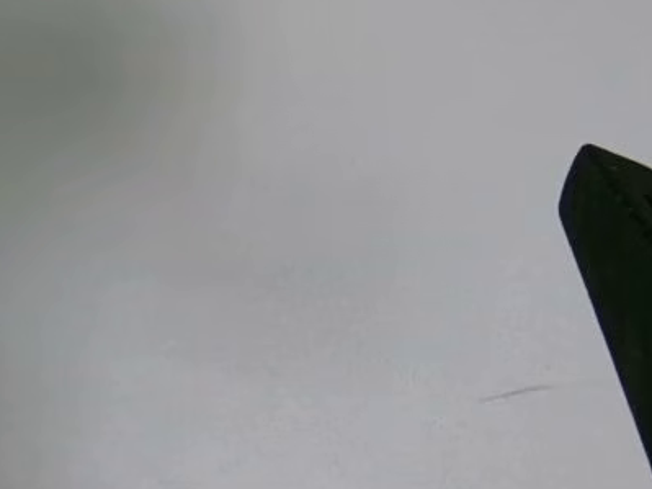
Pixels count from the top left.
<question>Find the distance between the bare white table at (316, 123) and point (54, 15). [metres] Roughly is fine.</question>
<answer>0.08 m</answer>
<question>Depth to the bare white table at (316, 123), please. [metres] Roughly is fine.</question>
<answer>0.31 m</answer>
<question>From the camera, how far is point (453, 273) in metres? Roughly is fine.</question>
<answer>0.32 m</answer>
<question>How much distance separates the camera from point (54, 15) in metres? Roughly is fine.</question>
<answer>0.29 m</answer>
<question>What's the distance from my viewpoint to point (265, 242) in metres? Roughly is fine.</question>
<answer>0.31 m</answer>
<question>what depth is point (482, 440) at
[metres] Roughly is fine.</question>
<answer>0.32 m</answer>
